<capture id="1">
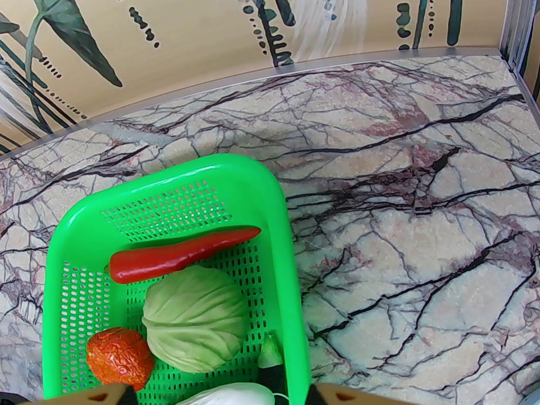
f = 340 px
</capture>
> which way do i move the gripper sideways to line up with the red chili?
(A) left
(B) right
A
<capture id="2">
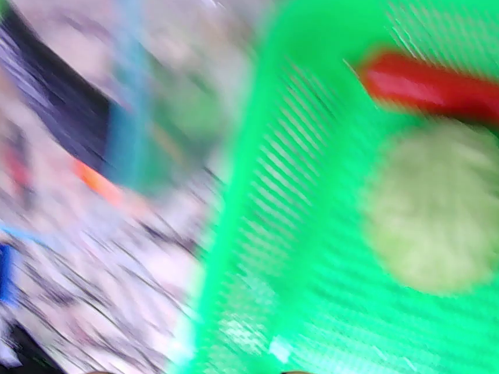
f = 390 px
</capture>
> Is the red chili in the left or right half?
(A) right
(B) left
A
